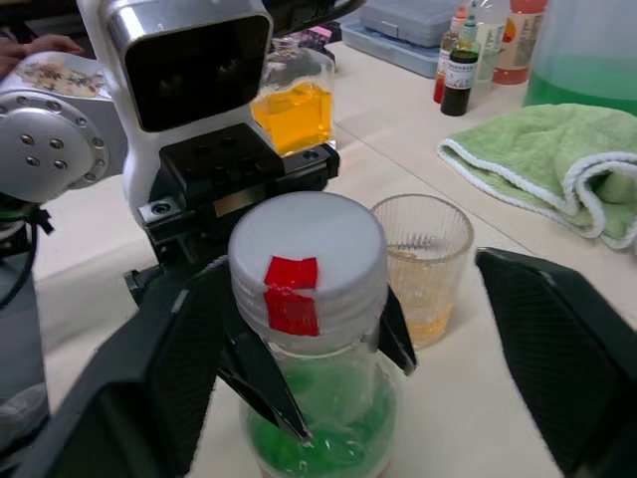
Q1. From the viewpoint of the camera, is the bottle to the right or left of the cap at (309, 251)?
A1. Right.

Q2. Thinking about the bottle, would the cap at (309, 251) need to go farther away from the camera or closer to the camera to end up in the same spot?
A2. Farther.

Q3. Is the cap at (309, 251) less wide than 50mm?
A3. Yes.

